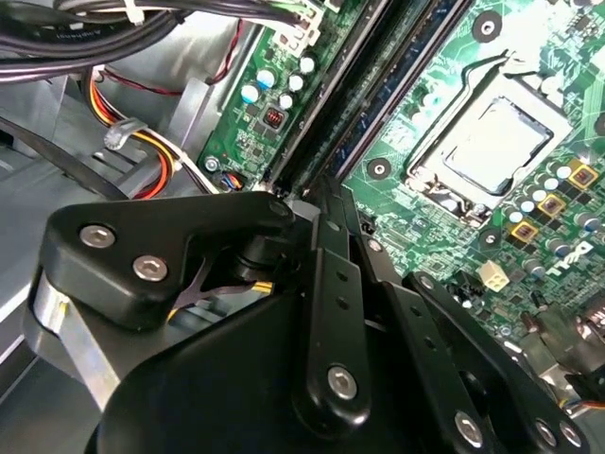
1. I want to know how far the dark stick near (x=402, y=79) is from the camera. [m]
Its depth is about 0.164 metres.
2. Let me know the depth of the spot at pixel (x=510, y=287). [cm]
I'd estimate 22.0 centimetres.
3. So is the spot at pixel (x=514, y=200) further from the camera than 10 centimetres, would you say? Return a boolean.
True
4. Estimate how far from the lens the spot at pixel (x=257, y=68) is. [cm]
Maybe 16.6 centimetres.
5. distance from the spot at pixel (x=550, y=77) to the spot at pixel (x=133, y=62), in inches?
I'd say 7.7 inches.
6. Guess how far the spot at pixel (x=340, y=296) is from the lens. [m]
Somewhere near 0.087 metres.
